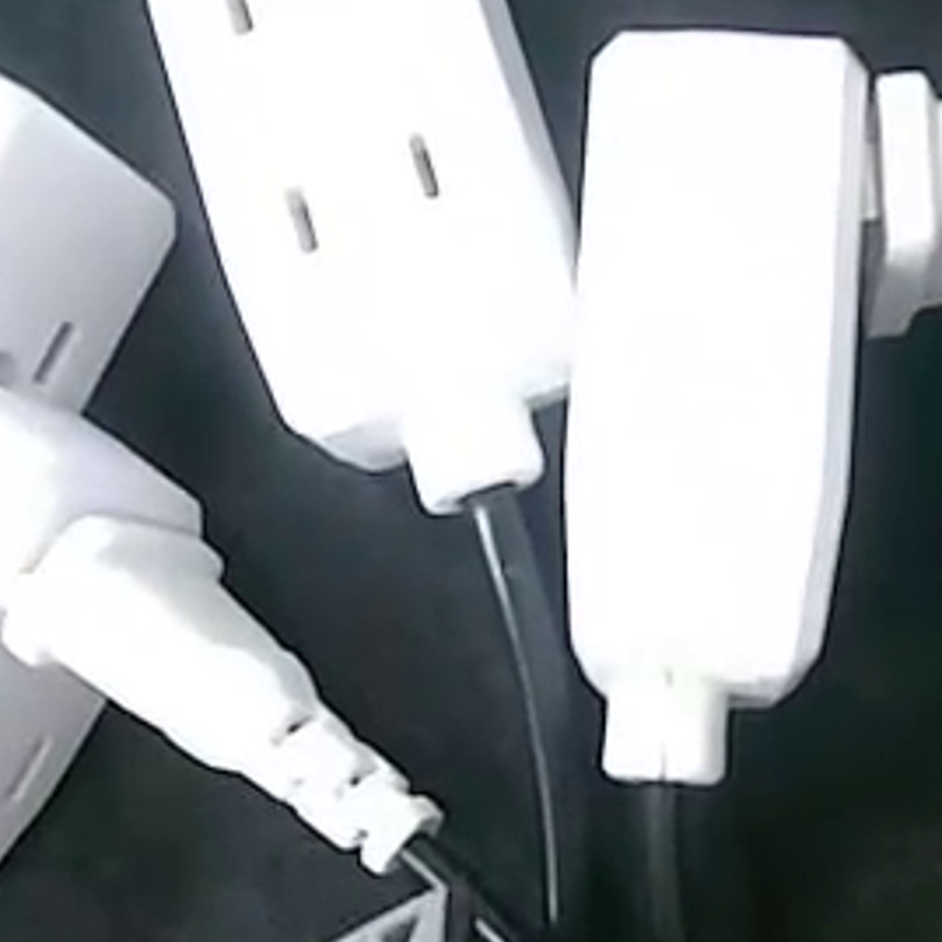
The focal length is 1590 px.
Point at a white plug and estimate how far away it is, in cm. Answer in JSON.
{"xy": [355, 99], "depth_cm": 14.0}
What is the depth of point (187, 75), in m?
0.14
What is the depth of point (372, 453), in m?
0.15
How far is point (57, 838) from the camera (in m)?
0.16
